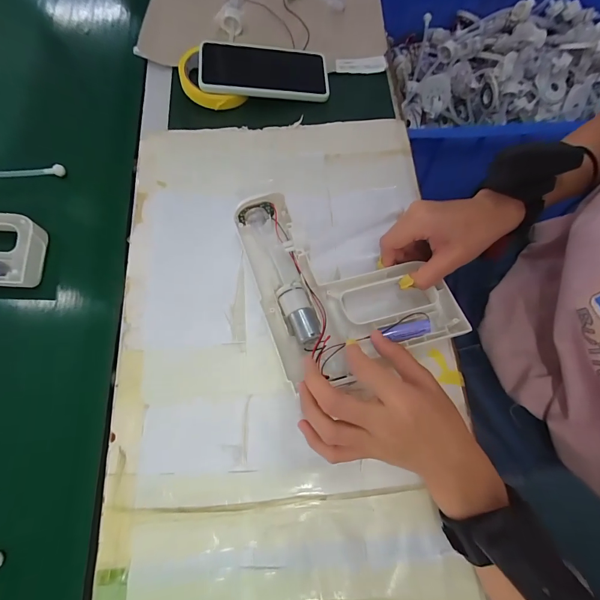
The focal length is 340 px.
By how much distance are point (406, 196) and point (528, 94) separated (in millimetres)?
423

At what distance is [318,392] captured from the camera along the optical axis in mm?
248

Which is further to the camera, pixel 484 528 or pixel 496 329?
pixel 496 329

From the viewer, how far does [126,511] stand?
290 mm

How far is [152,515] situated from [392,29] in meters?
0.852

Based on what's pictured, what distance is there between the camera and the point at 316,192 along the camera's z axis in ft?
1.363

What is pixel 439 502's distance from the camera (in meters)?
0.256

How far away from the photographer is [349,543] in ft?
0.914

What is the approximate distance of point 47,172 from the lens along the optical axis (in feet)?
1.448

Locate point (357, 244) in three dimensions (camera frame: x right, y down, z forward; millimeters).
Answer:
(66, -63, 384)

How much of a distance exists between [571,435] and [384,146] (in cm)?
38.7

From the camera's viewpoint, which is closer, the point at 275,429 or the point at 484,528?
the point at 484,528

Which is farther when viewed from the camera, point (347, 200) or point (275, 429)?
point (347, 200)

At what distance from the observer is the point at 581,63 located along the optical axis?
57.8 cm

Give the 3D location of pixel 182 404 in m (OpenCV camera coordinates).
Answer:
(-0.112, 0.100, 0.322)

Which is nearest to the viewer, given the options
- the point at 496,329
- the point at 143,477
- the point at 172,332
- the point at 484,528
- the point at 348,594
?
the point at 484,528

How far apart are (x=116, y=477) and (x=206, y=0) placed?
713 mm

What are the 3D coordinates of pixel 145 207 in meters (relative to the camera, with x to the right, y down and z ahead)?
(-0.182, -0.109, 0.405)

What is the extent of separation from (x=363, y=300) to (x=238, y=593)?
281mm

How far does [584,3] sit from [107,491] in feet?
3.428

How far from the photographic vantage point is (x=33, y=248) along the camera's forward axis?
390 millimetres

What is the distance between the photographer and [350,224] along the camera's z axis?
39.6 cm

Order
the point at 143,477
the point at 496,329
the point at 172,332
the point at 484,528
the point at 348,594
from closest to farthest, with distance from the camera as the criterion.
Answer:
the point at 484,528 < the point at 348,594 < the point at 143,477 < the point at 172,332 < the point at 496,329
